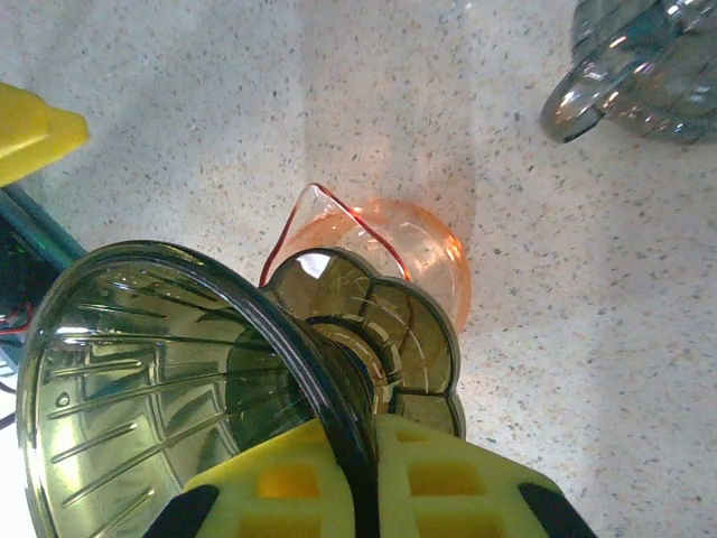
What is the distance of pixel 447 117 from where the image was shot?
0.830 ft

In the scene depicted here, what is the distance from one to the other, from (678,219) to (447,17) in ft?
0.54

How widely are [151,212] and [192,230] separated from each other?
4.1 centimetres

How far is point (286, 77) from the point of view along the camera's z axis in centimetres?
28.7

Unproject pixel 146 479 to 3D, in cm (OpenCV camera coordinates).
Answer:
(-6.6, 6.4, 13.5)

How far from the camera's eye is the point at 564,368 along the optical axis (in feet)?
0.79

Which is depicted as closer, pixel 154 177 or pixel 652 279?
pixel 652 279

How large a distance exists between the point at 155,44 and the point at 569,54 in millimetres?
285

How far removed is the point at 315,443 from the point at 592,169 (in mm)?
217

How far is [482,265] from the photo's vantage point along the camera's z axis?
0.827ft

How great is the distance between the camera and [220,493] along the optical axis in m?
0.06

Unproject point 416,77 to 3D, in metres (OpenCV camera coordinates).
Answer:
(0.033, -0.115, 0.258)

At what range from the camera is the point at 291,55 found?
285 millimetres

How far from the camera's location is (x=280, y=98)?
290 millimetres

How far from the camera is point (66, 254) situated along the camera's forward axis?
373 mm

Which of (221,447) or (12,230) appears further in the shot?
(12,230)

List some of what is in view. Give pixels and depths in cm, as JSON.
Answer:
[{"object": "dark dripper", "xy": [169, 371], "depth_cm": 13.8}]

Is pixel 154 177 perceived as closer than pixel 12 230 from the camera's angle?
Yes
